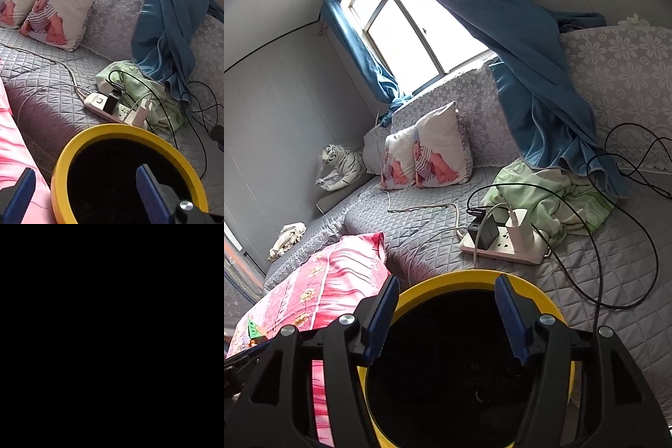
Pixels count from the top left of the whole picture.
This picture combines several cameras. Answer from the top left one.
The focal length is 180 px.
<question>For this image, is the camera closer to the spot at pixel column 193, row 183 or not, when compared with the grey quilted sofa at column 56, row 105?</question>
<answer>yes</answer>
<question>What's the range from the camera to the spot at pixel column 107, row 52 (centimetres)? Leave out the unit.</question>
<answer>95.8</answer>
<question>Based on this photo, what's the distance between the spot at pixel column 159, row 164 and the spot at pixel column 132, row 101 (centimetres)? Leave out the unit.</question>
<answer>26.1</answer>
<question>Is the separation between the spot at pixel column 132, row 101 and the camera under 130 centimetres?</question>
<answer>yes</answer>
